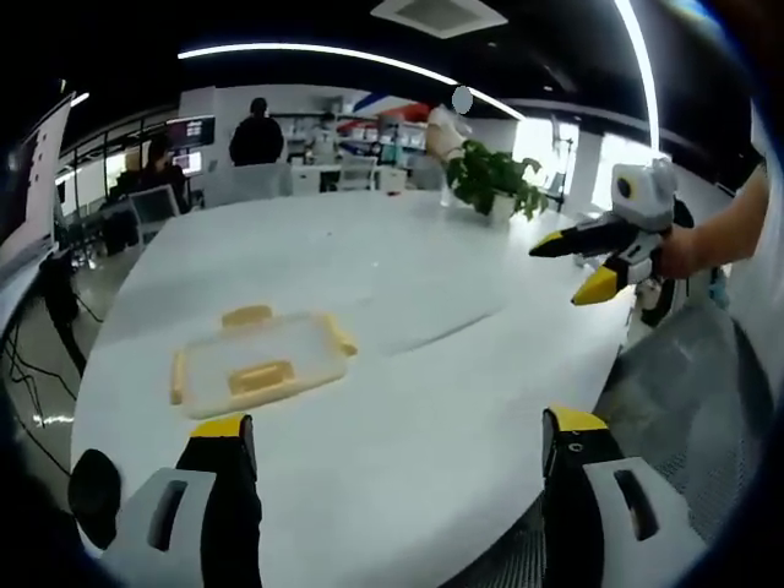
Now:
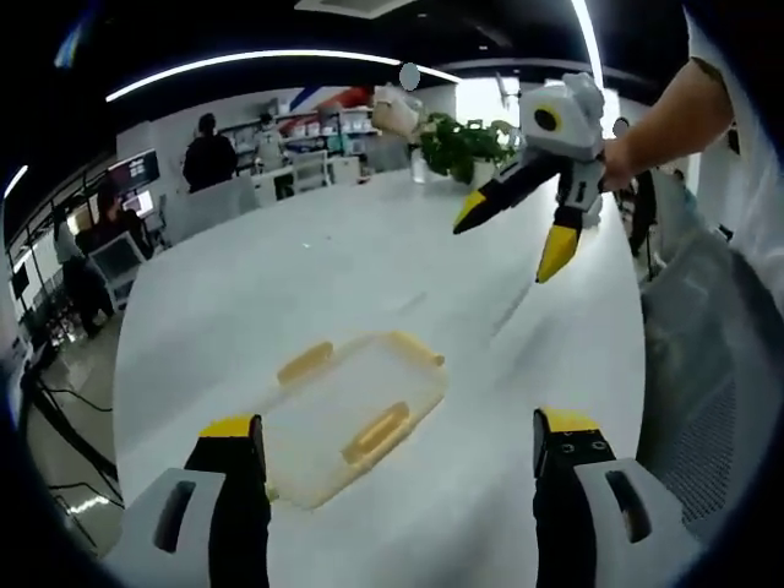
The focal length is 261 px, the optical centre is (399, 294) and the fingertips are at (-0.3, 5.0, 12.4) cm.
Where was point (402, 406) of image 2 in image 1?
[287, 364]
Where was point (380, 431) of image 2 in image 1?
[262, 377]
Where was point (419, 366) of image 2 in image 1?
[329, 348]
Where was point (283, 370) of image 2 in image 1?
[226, 316]
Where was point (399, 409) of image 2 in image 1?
[283, 366]
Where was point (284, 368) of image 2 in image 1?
[227, 314]
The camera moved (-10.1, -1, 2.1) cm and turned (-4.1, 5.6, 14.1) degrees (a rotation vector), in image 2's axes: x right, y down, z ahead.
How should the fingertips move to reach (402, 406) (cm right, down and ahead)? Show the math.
Same point in image 1: (287, 364)
Lens distortion: too large to triangulate
Depth by eye: about 17.4 cm
Right of the camera: about 0.2 cm
Down from the camera: about 7.9 cm
Offset = (right, down, depth) - fingertips = (0.2, 7.9, 17.4) - (-0.3, 5.0, 12.4) = (0.5, 2.9, 5.0) cm
Between the fingers? no
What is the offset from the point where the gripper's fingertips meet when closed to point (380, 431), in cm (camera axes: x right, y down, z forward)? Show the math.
Same point in image 1: (262, 377)
Lens distortion: too large to triangulate
Depth by eye: about 15.9 cm
Right of the camera: about -1.3 cm
Down from the camera: about 9.3 cm
Offset = (right, down, depth) - fingertips = (-1.3, 9.3, 15.9) - (-0.3, 5.0, 12.4) = (-1.0, 4.3, 3.5) cm
Between the fingers? no
